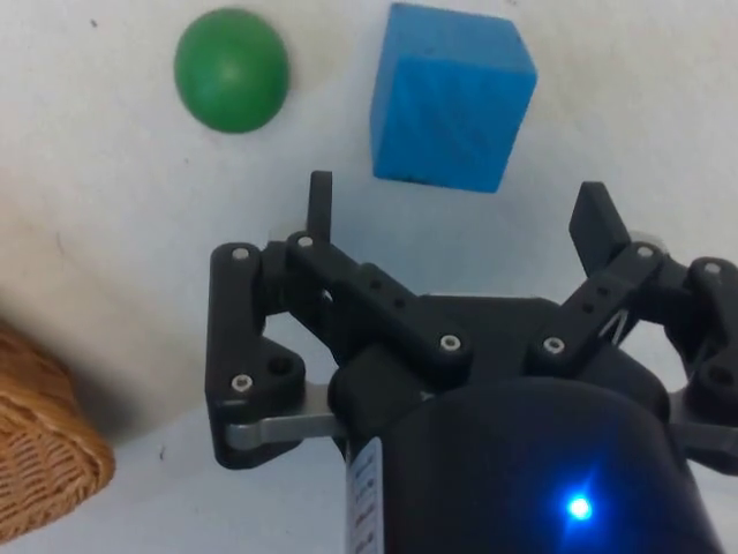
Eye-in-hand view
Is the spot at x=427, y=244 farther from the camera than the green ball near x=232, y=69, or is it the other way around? The spot at x=427, y=244.
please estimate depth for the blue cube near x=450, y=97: 9.6 in.
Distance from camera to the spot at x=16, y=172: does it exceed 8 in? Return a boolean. True
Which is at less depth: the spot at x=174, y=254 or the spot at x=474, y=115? The spot at x=474, y=115.
